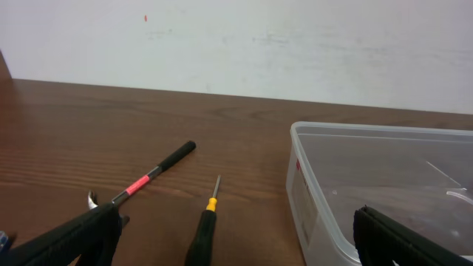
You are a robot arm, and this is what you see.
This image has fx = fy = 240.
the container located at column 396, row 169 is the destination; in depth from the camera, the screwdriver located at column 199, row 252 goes farther
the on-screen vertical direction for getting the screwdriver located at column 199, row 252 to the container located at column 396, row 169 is up
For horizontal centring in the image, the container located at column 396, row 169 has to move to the left.
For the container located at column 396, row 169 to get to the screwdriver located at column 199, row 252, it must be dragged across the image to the left.
